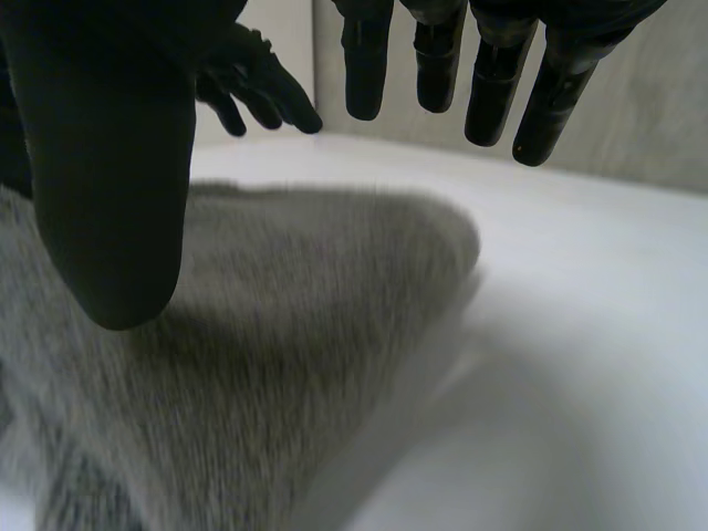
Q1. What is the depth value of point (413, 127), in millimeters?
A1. 756 millimeters

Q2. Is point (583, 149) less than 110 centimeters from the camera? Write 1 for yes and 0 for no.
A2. 1

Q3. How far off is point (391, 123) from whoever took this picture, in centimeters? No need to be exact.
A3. 79 centimeters

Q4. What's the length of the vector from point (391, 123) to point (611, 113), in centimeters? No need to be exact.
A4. 36 centimeters

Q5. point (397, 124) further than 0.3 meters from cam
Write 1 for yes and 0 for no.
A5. 1

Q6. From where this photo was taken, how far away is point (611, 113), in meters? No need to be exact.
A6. 0.54 meters

